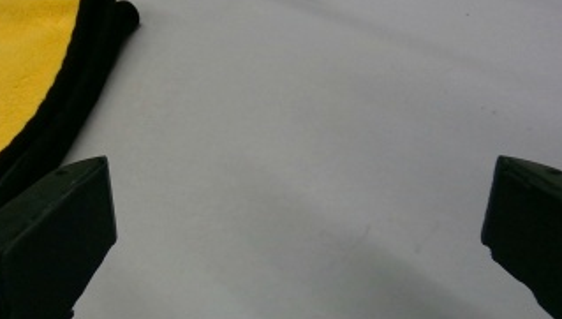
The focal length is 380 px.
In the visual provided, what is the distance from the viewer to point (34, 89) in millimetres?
204

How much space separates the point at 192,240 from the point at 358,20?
154 mm

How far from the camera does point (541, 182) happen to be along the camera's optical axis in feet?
0.253

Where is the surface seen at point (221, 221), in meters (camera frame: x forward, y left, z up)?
(0.159, 0.025, -0.025)

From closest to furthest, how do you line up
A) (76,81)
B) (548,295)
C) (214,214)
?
(548,295) < (214,214) < (76,81)

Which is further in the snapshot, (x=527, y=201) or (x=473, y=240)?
(x=473, y=240)

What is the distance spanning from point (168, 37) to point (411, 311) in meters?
0.200

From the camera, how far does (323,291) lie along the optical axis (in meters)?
0.138

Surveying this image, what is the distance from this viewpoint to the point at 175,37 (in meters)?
0.233

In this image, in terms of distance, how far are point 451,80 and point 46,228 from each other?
0.180 metres

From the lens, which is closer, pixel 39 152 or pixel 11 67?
pixel 39 152

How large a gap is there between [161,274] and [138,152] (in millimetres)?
65

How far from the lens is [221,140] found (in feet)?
0.600

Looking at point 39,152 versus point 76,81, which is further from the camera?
point 76,81

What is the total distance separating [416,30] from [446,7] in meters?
0.026

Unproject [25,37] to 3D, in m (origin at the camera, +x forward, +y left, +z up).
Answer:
(0.231, 0.163, 0.077)

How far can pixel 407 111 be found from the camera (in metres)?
0.178

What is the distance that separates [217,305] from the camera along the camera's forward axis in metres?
0.140

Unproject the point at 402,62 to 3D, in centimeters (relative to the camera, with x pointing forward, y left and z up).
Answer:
(19.7, -6.2, 5.0)

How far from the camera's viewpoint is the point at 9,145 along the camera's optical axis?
16.9 centimetres

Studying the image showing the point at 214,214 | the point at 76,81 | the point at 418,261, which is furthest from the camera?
the point at 76,81

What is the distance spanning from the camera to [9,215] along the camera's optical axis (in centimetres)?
6.4

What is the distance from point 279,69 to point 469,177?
0.106 metres
